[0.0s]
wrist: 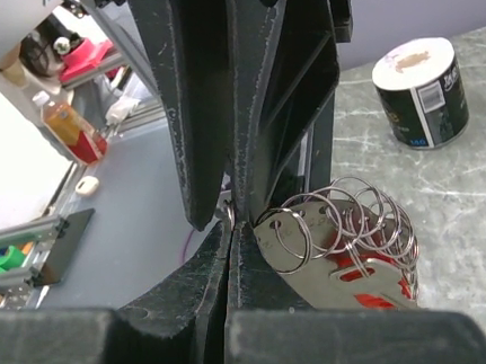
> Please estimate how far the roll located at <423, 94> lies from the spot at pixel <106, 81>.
approximately 124.3 cm
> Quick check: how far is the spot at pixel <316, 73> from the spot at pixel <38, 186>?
approximately 258.6 cm
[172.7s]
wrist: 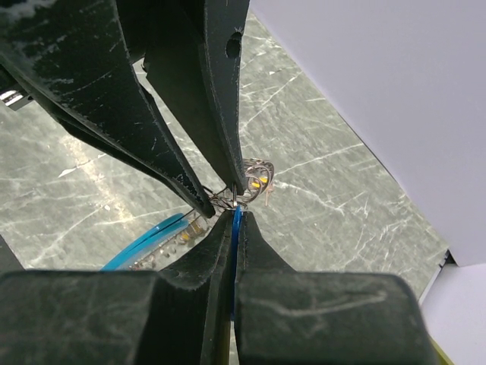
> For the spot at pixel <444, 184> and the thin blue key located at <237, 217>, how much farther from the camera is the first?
approximately 52.7 cm
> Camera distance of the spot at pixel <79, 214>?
approximately 46.1 cm
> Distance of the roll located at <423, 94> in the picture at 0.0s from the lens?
approximately 51.8 cm
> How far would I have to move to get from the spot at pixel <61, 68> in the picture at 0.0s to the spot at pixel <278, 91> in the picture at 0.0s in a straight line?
approximately 144.3 cm
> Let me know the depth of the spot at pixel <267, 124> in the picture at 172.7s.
approximately 66.3 cm
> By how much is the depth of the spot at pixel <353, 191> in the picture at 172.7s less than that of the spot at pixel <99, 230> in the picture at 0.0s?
13.5 cm
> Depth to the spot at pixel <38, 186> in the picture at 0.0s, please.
approximately 248.3 cm
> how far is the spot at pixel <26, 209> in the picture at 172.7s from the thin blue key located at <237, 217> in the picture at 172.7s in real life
approximately 44.6 cm
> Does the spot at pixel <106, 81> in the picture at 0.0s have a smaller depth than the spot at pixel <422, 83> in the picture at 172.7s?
no
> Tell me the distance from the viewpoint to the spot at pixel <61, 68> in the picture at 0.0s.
approximately 142.5 cm
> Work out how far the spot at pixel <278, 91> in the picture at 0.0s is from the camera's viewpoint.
approximately 15.5 cm
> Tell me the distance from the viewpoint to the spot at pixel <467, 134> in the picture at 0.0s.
approximately 56.1 cm
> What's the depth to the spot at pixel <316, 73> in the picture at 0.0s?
approximately 17.8 cm
